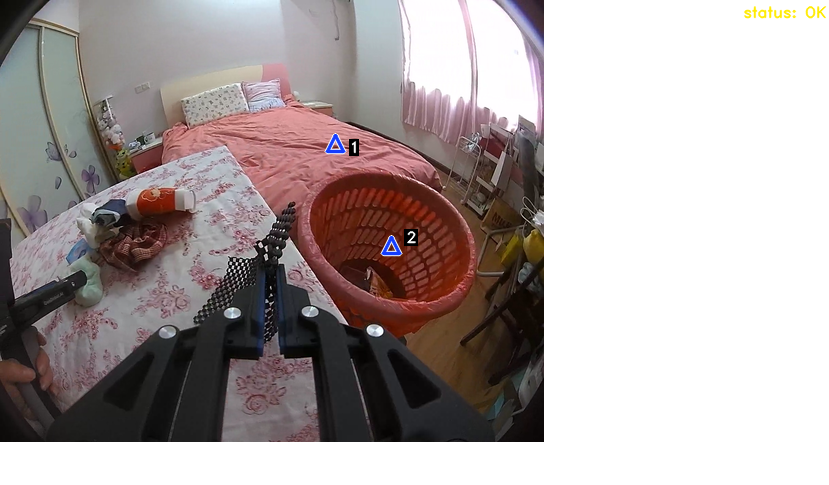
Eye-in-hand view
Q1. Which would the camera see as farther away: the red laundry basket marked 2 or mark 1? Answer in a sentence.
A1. In this photo, of the red laundry basket marked 2 and mark 1, the more distant one is mark 1.

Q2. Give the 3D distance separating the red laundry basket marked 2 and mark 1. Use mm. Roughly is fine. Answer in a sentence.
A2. From the red laundry basket marked 2 to mark 1 it is 895 millimetres.

